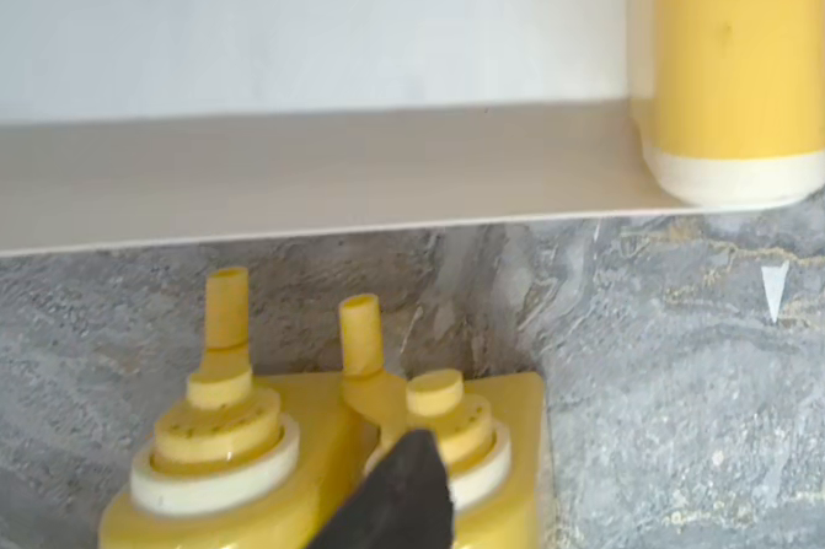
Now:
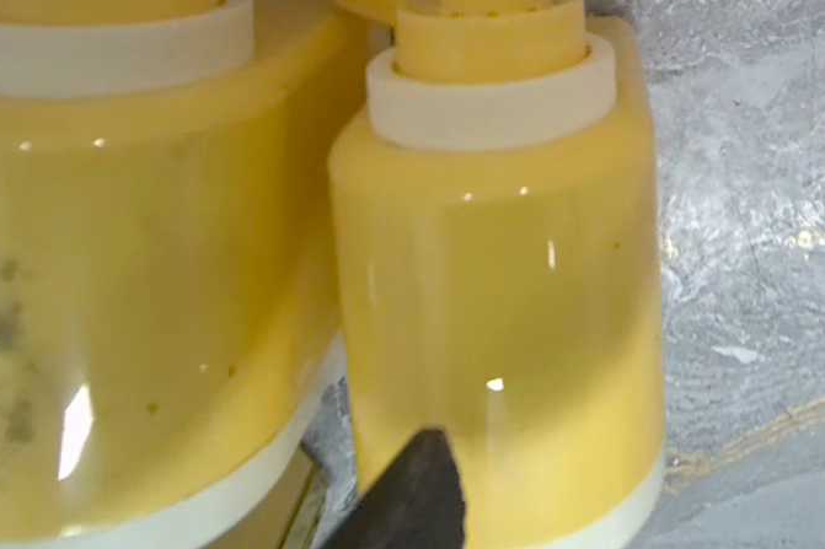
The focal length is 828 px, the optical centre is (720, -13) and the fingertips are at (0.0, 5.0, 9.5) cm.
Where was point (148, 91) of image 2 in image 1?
[245, 503]
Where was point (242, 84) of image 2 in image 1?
[295, 487]
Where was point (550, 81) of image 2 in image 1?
[467, 475]
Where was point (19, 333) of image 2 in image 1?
out of view
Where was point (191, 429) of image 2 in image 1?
out of view
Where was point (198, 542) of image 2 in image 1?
out of view
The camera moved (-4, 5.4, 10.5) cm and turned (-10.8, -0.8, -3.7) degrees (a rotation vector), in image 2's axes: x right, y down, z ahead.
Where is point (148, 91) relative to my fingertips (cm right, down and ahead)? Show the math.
In image 1: (245, 503)
Lens distortion: small, but non-square pixels can throw off triangulation
Estimated depth ≈ 10.3 cm
Right of the camera = (x − centre x) × depth ÷ focal length = (148 − 720) × 10.3 ÷ 828 = -7.1 cm
Down from the camera = (y − centre y) × depth ÷ focal length = (91 − (-13)) × 10.3 ÷ 828 = 1.3 cm
Offset = (right, down, depth) − fingertips = (-7.1, 1.3, 10.3) − (0.0, 5.0, 9.5) = (-7.1, -3.7, 0.8) cm
Between the fingers? no
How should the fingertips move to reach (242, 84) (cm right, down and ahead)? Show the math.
In image 1: (295, 487)
Lens distortion: small, but non-square pixels can throw off triangulation
Estimated depth ≈ 11.3 cm
Right of the camera = (x − centre x) × depth ÷ focal length = (242 − 720) × 11.3 ÷ 828 = -6.5 cm
Down from the camera = (y − centre y) × depth ÷ focal length = (84 − (-13)) × 11.3 ÷ 828 = 1.3 cm
Offset = (right, down, depth) − fingertips = (-6.5, 1.3, 11.3) − (0.0, 5.0, 9.5) = (-6.5, -3.7, 1.8) cm
Between the fingers? no
